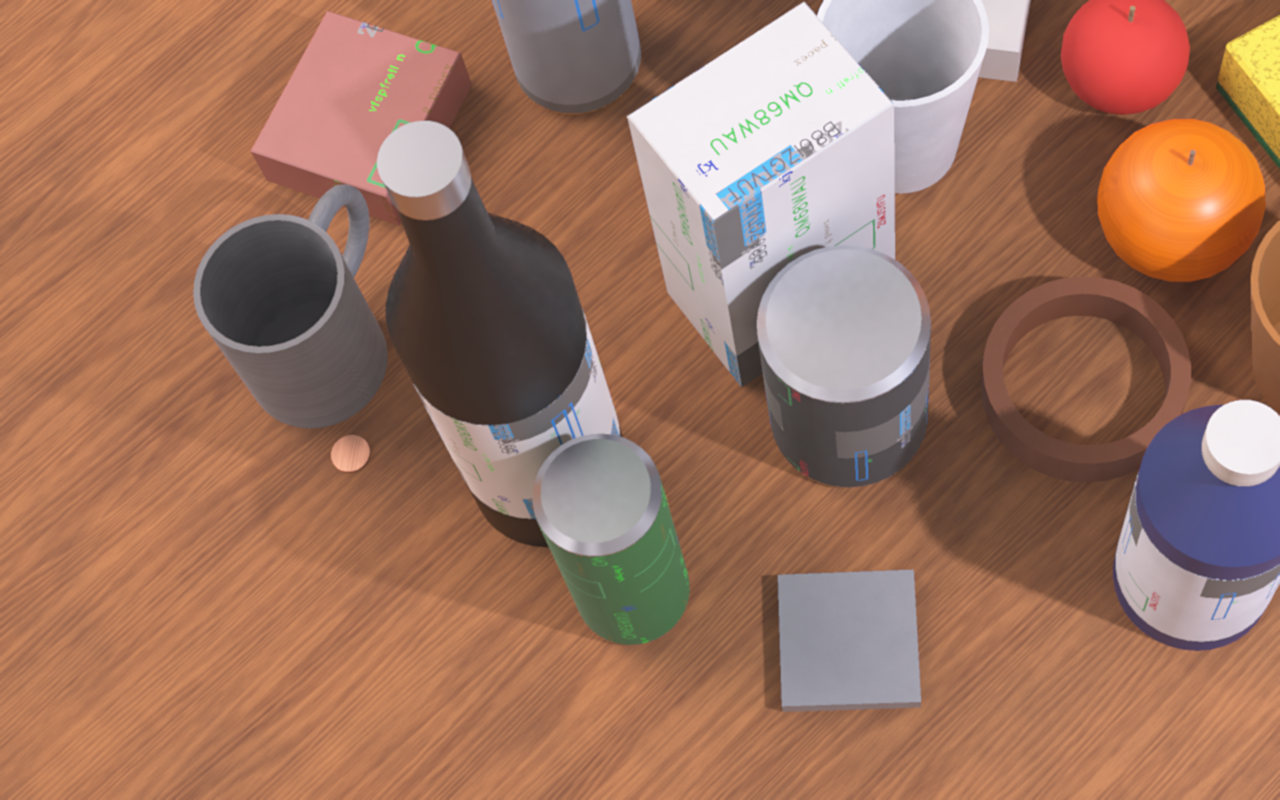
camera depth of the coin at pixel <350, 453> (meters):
1.023
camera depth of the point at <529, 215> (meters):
1.066
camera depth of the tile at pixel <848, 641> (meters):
0.951
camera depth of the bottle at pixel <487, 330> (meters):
0.805
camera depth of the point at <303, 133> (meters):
1.063
